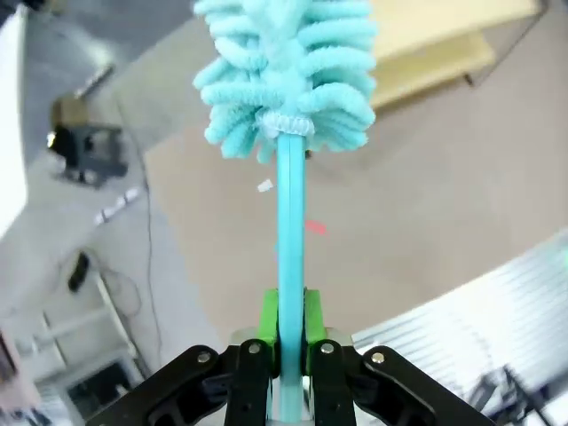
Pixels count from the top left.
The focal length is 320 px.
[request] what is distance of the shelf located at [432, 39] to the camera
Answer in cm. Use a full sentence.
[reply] The shelf located at [432, 39] is at a depth of 29.0 cm.
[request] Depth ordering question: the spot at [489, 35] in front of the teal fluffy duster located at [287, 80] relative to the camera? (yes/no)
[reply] no
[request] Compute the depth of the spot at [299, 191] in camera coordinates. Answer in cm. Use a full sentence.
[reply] The camera sees the spot at [299, 191] at a depth of 10.9 cm.
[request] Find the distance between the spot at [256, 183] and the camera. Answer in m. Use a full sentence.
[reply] Measured from the camera, the spot at [256, 183] is 0.705 m away.
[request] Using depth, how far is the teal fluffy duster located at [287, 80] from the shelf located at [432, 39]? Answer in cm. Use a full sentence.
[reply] The segment joining the teal fluffy duster located at [287, 80] and the shelf located at [432, 39] has a length of 29.3 cm.
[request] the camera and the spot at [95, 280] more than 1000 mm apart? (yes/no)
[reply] yes
